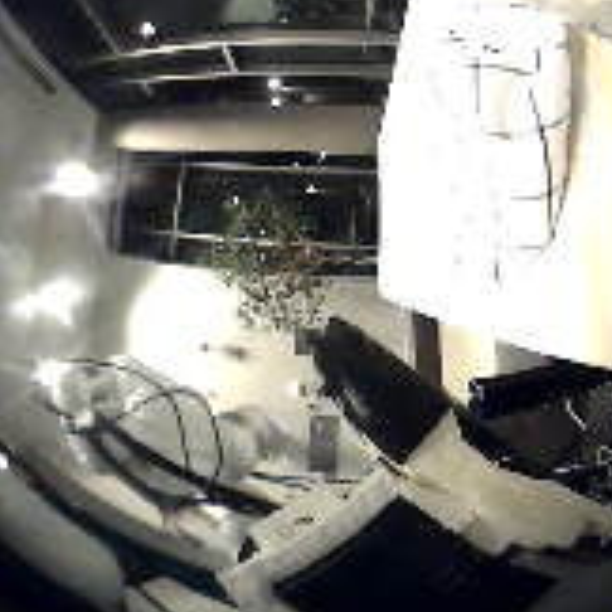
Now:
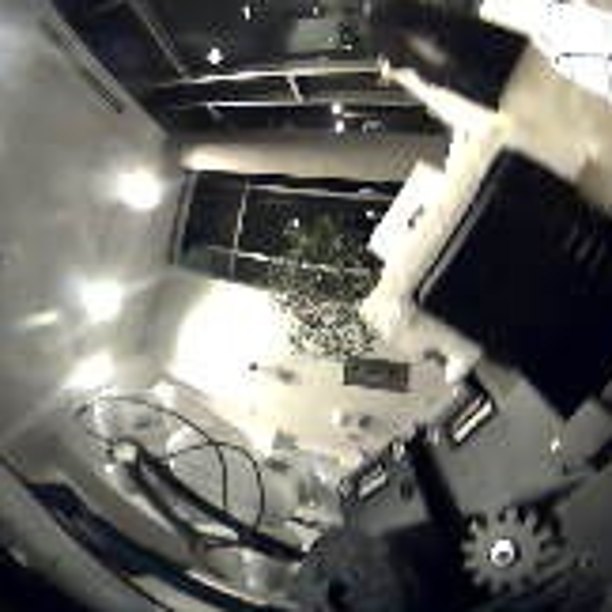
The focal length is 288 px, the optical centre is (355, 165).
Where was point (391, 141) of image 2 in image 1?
[328, 112]
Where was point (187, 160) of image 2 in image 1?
[120, 140]
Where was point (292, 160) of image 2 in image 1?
[229, 135]
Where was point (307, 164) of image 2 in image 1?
[245, 138]
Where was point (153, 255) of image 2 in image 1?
[93, 243]
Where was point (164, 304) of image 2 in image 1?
[109, 292]
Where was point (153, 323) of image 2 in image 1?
[100, 312]
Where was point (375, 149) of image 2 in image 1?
[313, 120]
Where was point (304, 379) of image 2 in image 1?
[255, 354]
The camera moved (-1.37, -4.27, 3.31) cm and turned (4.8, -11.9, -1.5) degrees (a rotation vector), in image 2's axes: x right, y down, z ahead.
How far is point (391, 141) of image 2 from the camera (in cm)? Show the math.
In image 1: (328, 112)
Lens distortion: small
Corrected for the turn = (328, 112) rotated by (-4.8, 11.9, 1.5) degrees = (389, 137)
Disparity in y = 137 - 141 = -4 px, too small to triangulate
Depth by eye ~ 268.5 cm
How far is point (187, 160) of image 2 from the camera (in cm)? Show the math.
In image 1: (120, 140)
Lens distortion: too large to triangulate
Depth by eye ~ 312.1 cm
